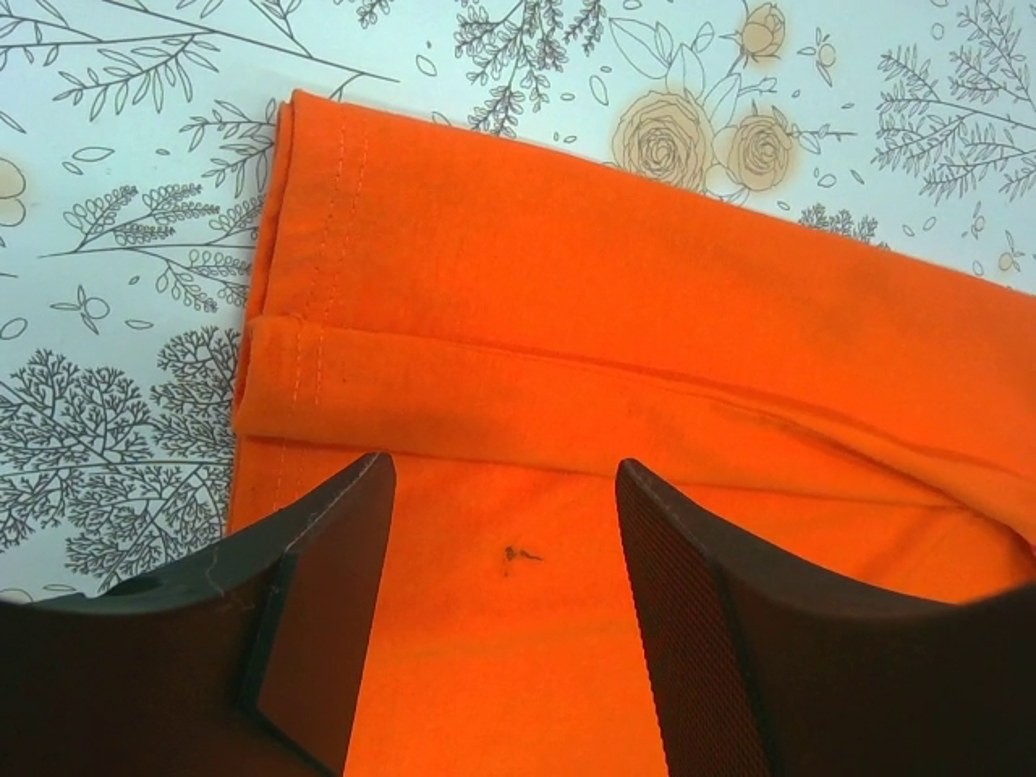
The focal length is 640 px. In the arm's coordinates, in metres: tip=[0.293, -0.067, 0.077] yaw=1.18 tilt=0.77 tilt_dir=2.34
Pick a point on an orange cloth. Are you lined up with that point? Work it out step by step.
Orange cloth: at (512, 316)
Where the gripper would land, going straight down: (440, 423)
Gap right in the picture: about 0.025 m
Gap up in the picture: about 0.032 m
Picture right, in the arm's axes = (cos(yaw), sin(yaw)) = (cos(1.18), sin(1.18)) = (0.381, 0.925)
Picture up, in the arm's axes = (-sin(yaw), cos(yaw)) = (-0.925, 0.381)
Move = gap right * picture right + gap up * picture up = 0.025 * (0.381, 0.925) + 0.032 * (-0.925, 0.381) = (-0.020, 0.035) m
New position = tip + move = (0.293, -0.067) + (-0.020, 0.035) = (0.273, -0.032) m
Distance to move = sqrt((-0.020)^2 + 0.035^2) = 0.040 m
Lined up (within 0.02 m)? 0.040 >= 0.02, so no
